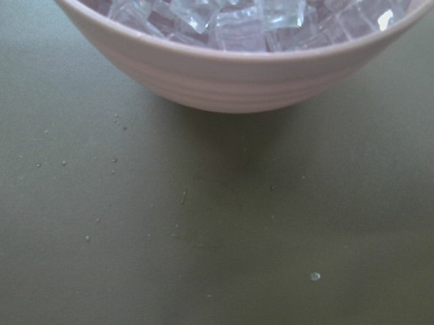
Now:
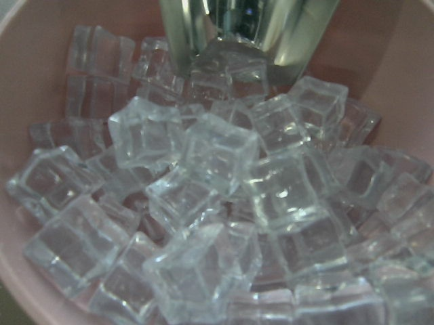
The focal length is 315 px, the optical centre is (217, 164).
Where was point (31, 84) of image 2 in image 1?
out of view
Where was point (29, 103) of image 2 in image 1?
out of view
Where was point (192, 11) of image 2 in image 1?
out of view
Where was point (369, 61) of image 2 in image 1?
out of view
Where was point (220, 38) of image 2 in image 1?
out of view
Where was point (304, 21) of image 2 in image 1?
out of view
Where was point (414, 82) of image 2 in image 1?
out of view
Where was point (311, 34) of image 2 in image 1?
out of view
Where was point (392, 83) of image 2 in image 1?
out of view
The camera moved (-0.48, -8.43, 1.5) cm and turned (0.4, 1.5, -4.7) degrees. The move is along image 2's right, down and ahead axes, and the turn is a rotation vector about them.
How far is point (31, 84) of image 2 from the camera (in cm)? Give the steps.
Same point in image 1: out of view, so can't triangulate
Depth by eye ≈ 14.4 cm
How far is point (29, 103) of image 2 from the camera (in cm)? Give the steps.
Same point in image 1: out of view, so can't triangulate
Depth by eye ≈ 14.5 cm
